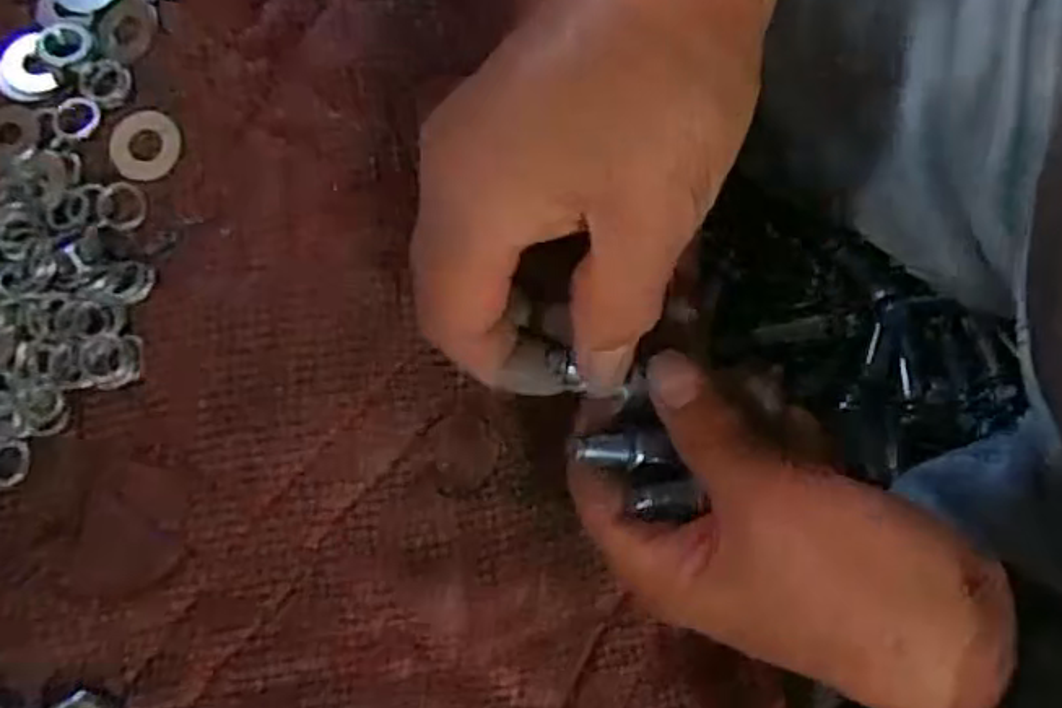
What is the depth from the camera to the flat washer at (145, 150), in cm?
28.1
